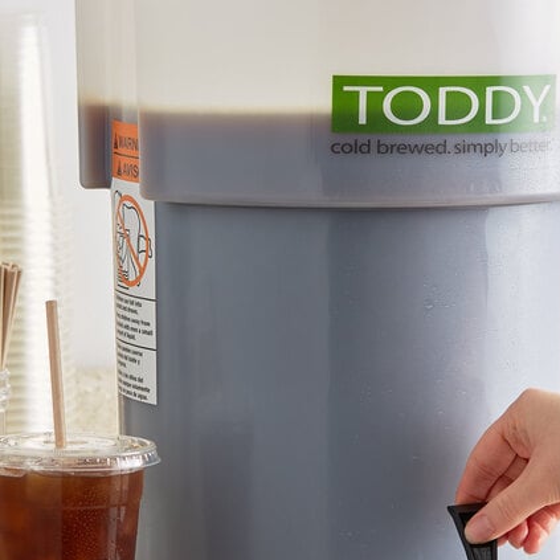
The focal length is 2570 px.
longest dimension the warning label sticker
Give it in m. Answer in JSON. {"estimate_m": 0.18}
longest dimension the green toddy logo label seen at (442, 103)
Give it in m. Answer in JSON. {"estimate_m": 0.13}
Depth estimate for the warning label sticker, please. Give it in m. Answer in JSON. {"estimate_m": 1.61}
